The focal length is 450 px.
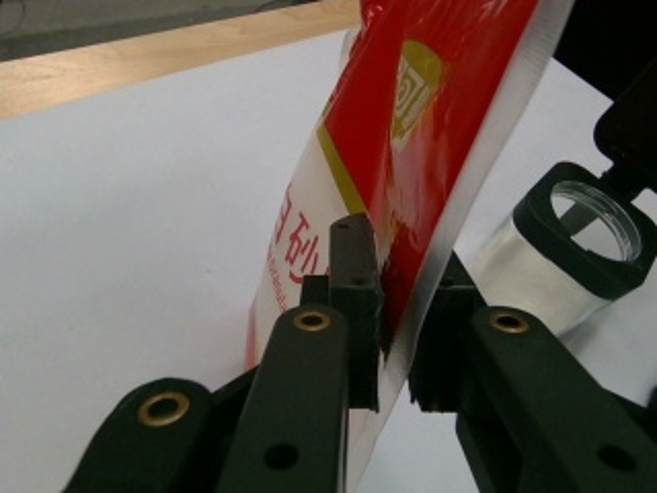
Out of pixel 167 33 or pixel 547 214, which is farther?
pixel 167 33

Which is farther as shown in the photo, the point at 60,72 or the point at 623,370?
the point at 60,72

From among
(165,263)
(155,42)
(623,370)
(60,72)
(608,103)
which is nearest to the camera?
(165,263)

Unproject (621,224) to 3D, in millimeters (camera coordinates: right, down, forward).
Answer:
(171, -13, 255)

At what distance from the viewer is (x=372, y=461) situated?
0.720ft

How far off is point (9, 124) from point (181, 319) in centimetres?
17.4

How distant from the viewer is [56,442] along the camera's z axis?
190mm

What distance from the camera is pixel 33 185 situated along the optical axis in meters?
0.258

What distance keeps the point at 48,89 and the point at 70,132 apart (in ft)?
0.245

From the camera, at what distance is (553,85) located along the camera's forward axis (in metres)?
0.497

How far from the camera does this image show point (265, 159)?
31.8 centimetres

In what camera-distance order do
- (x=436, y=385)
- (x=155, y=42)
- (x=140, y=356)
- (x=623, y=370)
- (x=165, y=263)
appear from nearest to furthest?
(x=436, y=385) → (x=140, y=356) → (x=165, y=263) → (x=623, y=370) → (x=155, y=42)

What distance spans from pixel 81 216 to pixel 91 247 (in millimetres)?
23

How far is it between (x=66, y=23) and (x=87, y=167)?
140.7cm

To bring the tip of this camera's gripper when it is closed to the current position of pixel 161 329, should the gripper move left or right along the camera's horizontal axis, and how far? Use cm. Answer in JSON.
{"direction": "left", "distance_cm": 9.7}

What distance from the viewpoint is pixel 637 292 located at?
0.339m

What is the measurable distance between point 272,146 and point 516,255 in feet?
0.602

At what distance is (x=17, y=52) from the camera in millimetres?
1250

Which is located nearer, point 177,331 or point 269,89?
point 177,331

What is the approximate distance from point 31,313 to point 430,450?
0.211m

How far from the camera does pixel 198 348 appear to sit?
0.229m

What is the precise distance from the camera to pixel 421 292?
0.268 ft

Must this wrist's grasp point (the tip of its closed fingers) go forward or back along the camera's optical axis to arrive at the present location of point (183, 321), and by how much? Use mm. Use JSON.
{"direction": "forward", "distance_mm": 124}

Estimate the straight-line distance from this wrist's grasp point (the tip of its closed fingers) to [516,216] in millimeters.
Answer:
160

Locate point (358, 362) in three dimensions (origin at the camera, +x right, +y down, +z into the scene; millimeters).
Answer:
(6, 22, 83)

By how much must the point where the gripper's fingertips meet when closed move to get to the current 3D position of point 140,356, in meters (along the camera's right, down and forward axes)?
(-0.104, 0.052, 0.108)

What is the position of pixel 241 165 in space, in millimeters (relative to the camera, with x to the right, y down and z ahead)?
(-60, -56, 309)
